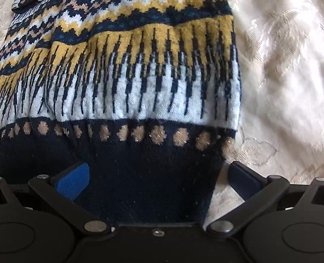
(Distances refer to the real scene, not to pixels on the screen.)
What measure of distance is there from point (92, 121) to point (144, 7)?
11.6cm

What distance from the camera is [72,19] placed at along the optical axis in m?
0.210

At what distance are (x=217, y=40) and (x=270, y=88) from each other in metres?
0.054

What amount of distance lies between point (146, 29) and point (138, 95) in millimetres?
63

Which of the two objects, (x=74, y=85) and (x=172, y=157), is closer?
(x=172, y=157)

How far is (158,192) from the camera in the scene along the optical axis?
151 mm

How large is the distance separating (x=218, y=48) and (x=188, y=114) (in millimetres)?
55

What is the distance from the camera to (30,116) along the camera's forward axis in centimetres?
18.3

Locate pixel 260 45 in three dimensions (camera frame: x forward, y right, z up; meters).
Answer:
(0.143, 0.077, 0.066)

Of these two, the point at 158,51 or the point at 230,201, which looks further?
the point at 158,51

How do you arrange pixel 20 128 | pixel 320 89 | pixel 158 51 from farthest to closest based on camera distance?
pixel 20 128 > pixel 158 51 > pixel 320 89

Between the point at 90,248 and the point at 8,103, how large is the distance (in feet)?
0.768

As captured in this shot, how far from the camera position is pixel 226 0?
0.151m

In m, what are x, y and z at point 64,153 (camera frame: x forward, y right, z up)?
(0.175, -0.086, -0.021)

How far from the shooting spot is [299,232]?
49 mm

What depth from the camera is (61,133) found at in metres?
0.178

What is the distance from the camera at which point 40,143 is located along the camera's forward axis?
18.0 cm

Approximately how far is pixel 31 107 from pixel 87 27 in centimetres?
10.6

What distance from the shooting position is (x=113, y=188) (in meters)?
0.160

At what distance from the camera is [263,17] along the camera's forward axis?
0.146 m

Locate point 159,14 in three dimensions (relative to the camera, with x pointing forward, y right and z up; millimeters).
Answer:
(172, -2, 105)

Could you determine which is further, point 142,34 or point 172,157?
point 142,34

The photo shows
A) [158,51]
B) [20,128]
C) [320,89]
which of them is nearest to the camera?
[320,89]
